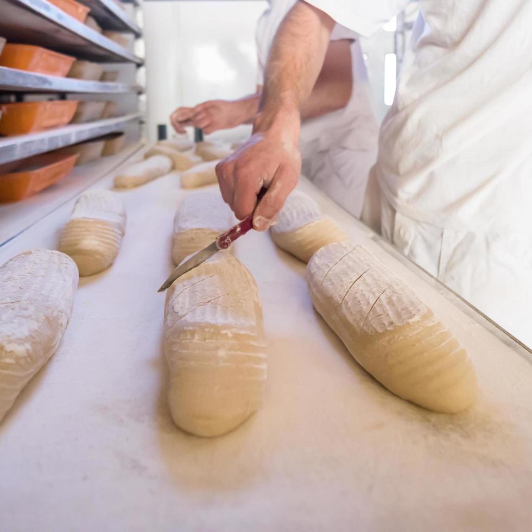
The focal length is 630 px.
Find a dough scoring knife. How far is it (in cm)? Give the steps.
Pixel: (209, 250)
Edges: (158, 289), (252, 219)
Apparent size = sqrt((252 - 158)**2 + (289 - 219)**2) = 117 px
Physical size ~ 14.7 cm
Distance from the camera = focal length * physical size / apparent size = 630 * 14.7 / 117 = 79.2 cm
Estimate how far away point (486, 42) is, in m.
0.89
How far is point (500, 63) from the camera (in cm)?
88.7
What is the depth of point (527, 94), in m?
0.88
